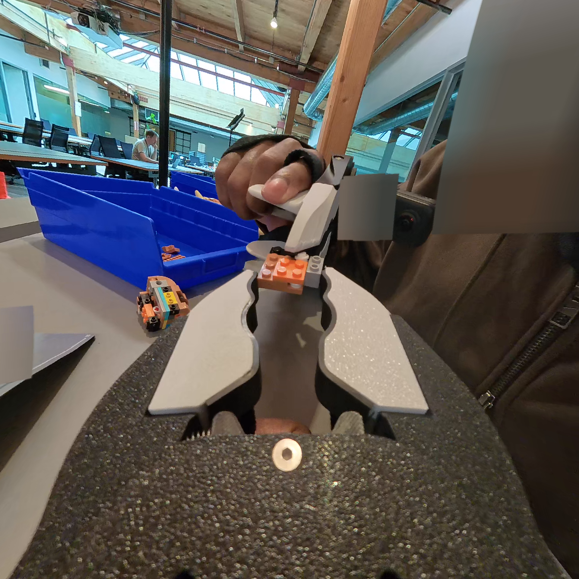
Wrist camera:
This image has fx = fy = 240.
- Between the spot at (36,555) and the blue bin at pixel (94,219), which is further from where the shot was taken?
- The blue bin at pixel (94,219).
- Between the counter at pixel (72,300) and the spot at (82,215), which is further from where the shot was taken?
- The spot at (82,215).
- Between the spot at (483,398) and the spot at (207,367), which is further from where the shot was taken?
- The spot at (483,398).
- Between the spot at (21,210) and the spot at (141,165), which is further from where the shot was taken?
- The spot at (141,165).
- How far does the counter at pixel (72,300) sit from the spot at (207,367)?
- 29.7 centimeters.
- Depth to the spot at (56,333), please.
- 22.0 centimeters.
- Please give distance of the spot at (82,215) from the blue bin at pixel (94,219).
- 2.8 centimeters.
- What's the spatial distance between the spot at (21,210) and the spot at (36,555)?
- 70.7 centimeters.
